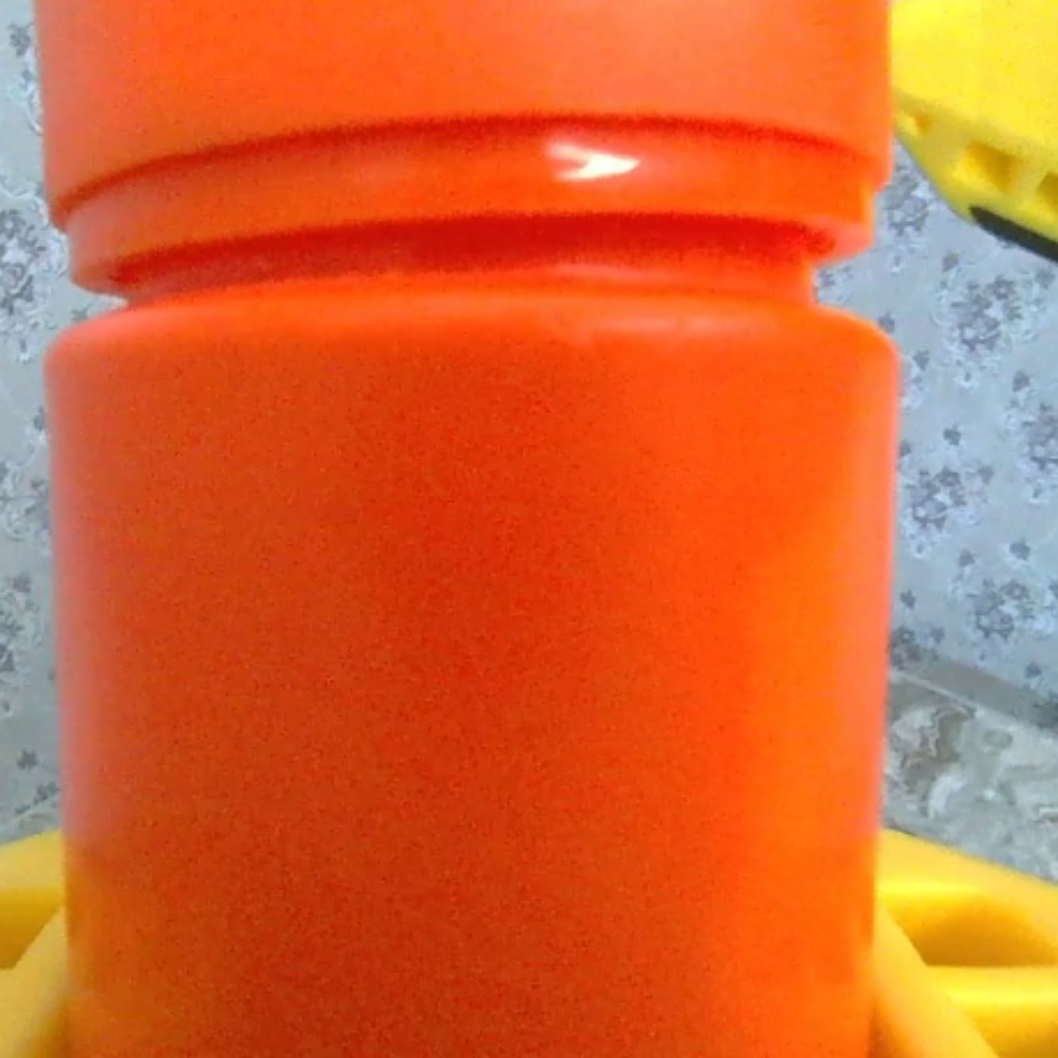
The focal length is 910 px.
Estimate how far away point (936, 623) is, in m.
0.65
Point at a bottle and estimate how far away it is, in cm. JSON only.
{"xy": [473, 600], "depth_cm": 4.5}
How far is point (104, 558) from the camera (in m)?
0.05
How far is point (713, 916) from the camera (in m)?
0.05
